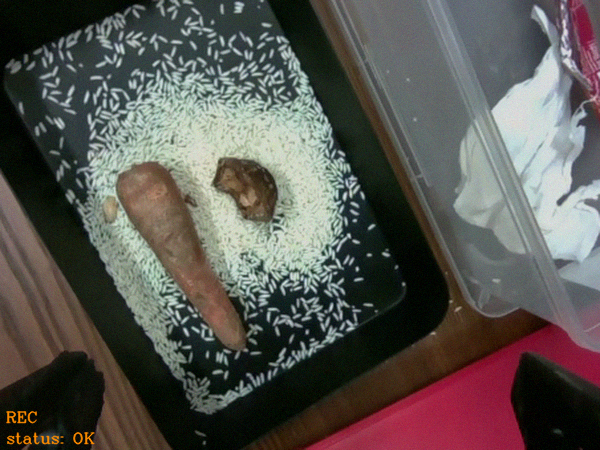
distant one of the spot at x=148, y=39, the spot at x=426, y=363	the spot at x=426, y=363
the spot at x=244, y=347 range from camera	28 centimeters
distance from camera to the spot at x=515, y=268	23 centimeters
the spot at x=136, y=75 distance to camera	26 centimeters
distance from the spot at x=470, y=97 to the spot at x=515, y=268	10 centimeters
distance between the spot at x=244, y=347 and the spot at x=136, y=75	18 centimeters
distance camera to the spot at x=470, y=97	19 centimeters
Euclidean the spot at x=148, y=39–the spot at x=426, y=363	28 centimeters
